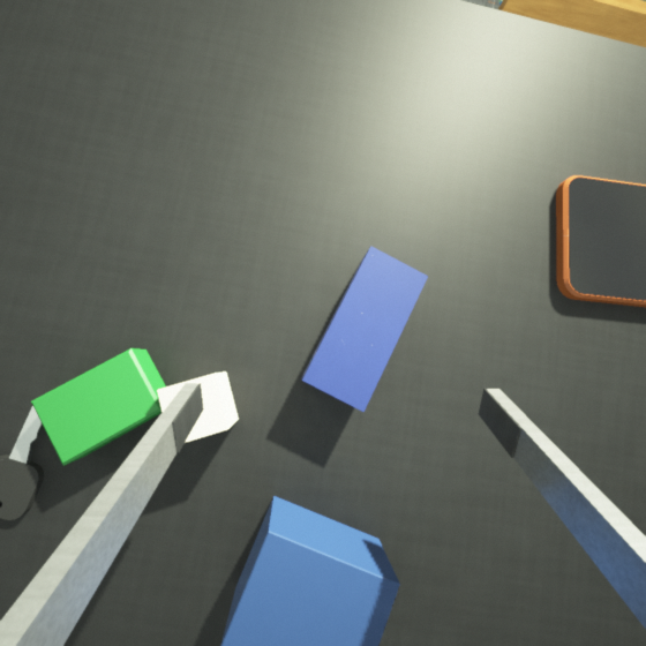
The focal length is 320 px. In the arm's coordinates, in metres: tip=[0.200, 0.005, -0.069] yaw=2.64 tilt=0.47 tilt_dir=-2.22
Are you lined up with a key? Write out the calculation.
Key: pixel (21, 472)
Where the gripper would land: (333, 392)
Error right in the image ≈ -0.146 m
Error up in the image ≈ -0.039 m
Image right, in the arm's axes = (cos(yaw), sin(yaw)) = (cos(2.64), sin(2.64)) = (-0.877, 0.481)
Image up, in the arm's axes = (-sin(yaw), cos(yaw)) = (-0.481, -0.877)
Move = error right × image right + error up × image up = -0.146 × (-0.877, 0.481) + (-0.039) × (-0.481, -0.877) = (0.147, -0.036) m
Goal = tip + move = (0.200, 0.005) + (0.147, -0.036) = (0.347, -0.031) m
Distance to move = √(0.147² + (-0.036)²) = 0.151 m
Lined up (within 0.02 m)? 0.151 ≥ 0.02, so no
